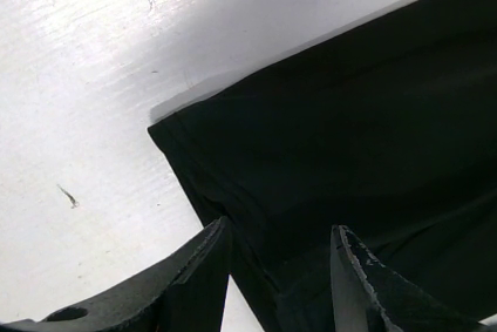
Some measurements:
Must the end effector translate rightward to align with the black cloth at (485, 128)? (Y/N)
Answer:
Y
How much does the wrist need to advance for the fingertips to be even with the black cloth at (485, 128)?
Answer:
9.3 cm
